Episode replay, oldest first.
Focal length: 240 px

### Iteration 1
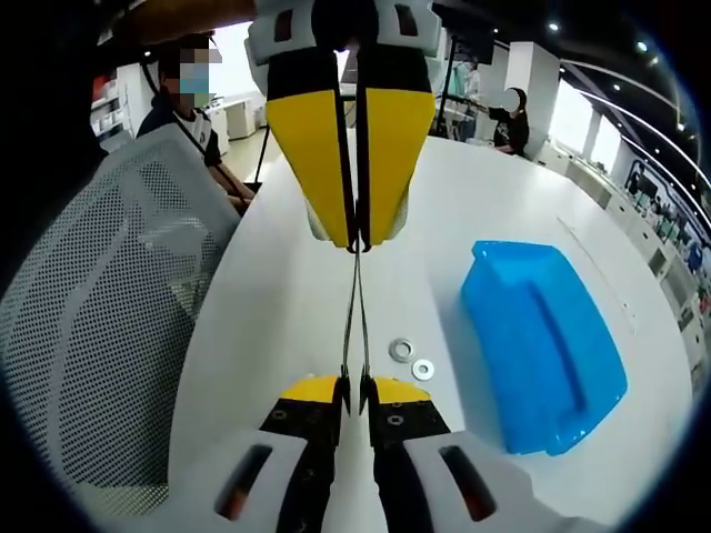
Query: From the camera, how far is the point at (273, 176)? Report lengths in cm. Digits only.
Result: 35.8
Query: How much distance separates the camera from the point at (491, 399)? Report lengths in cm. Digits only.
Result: 13.1
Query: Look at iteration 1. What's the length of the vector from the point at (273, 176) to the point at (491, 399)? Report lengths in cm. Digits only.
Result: 41.5

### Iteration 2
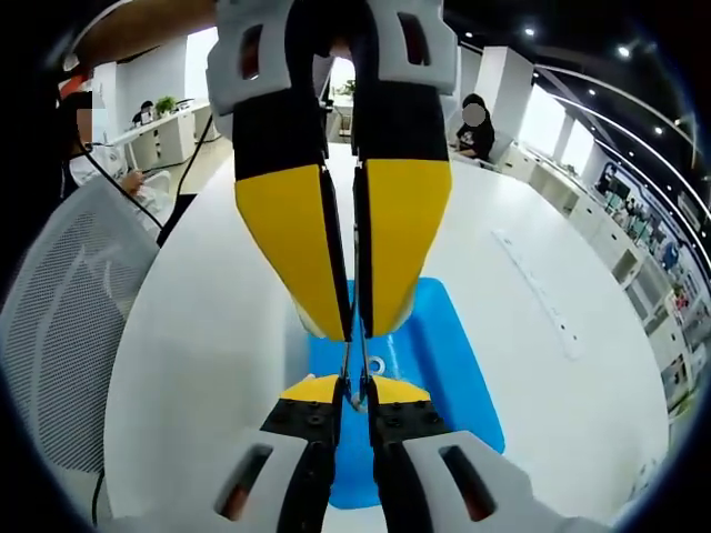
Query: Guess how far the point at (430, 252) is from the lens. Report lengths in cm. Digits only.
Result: 32.5
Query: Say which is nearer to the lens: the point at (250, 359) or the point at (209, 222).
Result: point at (250, 359)

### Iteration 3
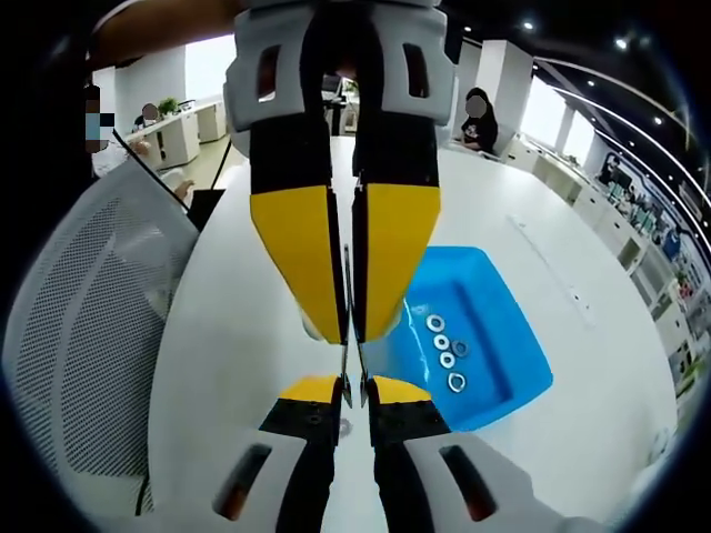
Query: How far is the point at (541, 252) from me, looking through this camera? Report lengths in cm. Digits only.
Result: 34.9
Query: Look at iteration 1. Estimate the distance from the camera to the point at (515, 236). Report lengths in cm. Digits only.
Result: 27.6
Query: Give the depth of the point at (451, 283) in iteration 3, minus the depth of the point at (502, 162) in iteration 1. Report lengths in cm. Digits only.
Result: -30.3
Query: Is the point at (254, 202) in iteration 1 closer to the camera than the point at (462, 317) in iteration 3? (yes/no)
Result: No.
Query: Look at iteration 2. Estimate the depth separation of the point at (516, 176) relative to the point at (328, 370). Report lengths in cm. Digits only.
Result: 225.3
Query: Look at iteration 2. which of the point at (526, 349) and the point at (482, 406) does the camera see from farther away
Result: point at (526, 349)
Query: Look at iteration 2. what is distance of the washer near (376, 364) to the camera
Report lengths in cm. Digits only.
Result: 19.5
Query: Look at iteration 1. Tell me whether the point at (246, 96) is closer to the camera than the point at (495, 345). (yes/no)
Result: No.
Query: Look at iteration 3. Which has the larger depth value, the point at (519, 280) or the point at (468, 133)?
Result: point at (468, 133)
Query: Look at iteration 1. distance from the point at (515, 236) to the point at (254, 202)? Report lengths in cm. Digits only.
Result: 36.8
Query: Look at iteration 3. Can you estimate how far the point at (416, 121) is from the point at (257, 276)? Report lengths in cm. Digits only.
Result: 23.1
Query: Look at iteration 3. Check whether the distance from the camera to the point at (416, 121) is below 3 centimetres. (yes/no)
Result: No.
